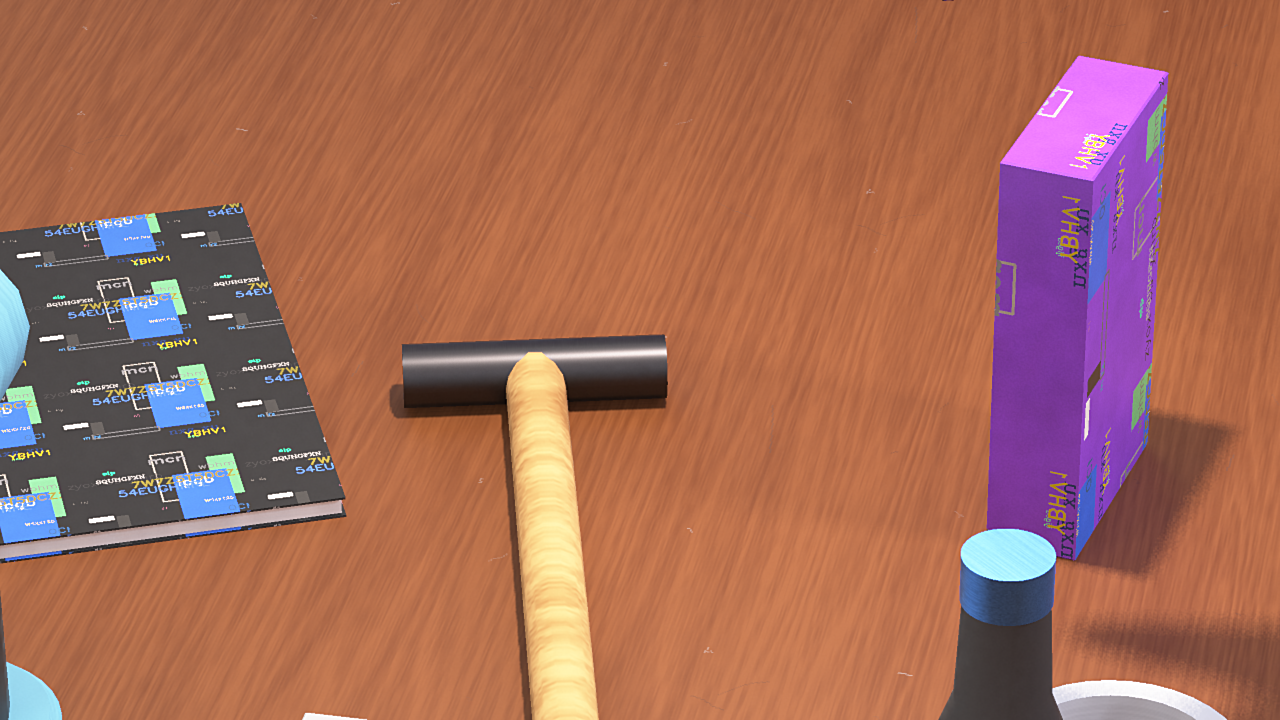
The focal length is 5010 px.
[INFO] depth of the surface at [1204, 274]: 2.19 meters
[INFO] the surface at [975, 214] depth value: 2.23 meters
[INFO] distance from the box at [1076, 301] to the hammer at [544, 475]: 0.23 meters
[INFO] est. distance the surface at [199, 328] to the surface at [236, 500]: 0.14 meters
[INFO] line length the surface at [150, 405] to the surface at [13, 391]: 0.06 meters
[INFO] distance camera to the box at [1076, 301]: 1.93 meters
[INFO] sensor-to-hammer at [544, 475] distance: 2.00 meters
